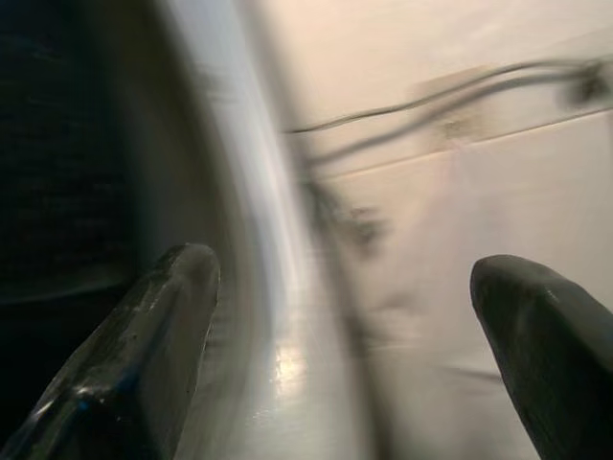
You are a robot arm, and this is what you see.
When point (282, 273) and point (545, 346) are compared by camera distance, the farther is point (282, 273).
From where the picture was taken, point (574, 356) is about 63 millimetres away.
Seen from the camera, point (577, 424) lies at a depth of 66 millimetres.
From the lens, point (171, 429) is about 70 millimetres away.
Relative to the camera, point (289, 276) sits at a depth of 314 millimetres.
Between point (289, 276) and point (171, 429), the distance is 244 millimetres.
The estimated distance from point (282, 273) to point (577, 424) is 248 millimetres.
